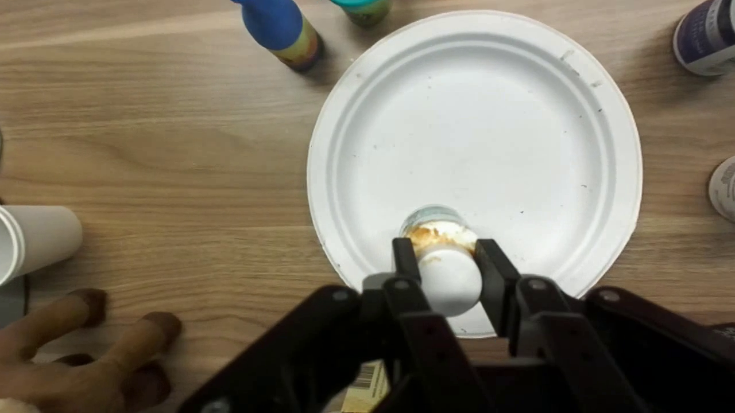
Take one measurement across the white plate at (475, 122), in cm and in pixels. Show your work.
True span ~ 21.5 cm
Edge pixels: (310, 147), (640, 156)
Apparent span = sqrt((640 - 310)**2 + (156 - 147)**2) = 330 px
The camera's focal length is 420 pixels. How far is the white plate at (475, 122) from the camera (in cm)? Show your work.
Depth = focal length * true span / apparent span = 420 * 21.5 / 330 = 27.4 cm
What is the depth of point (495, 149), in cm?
29.4
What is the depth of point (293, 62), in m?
0.29
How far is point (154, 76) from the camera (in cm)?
32.8
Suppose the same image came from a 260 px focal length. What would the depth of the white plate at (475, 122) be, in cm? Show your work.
Depth = focal length * true span / apparent span = 260 * 21.5 / 330 = 16.9 cm
